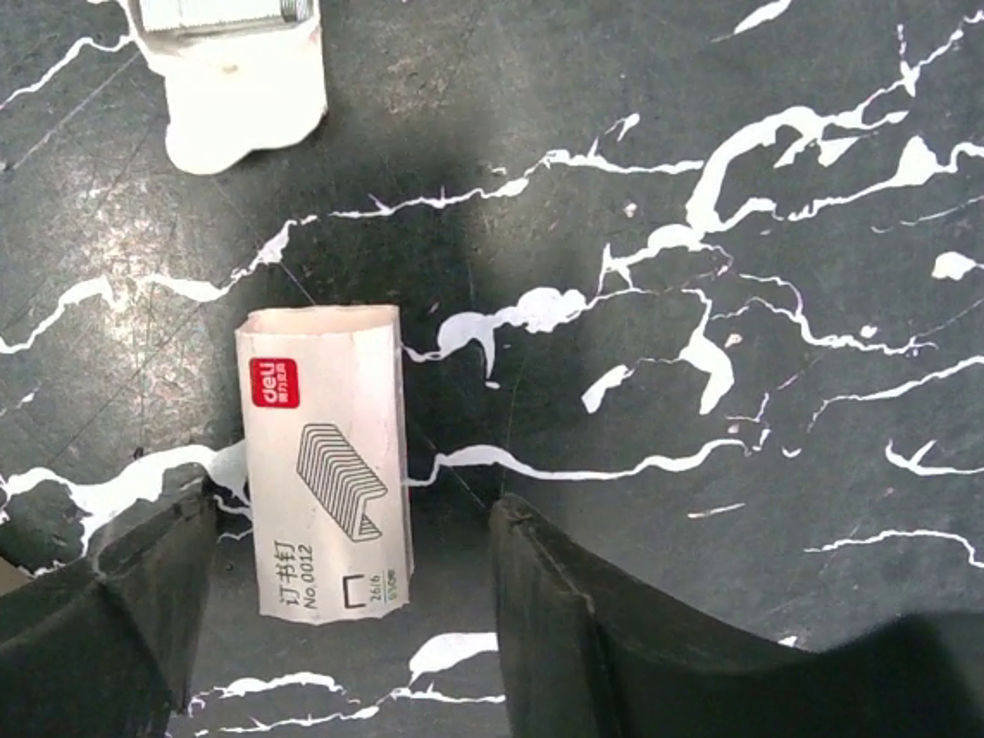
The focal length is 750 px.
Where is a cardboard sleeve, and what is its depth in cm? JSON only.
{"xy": [316, 352], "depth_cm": 12.0}
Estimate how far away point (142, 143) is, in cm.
13.2
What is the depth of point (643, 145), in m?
0.133
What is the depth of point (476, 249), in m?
0.138
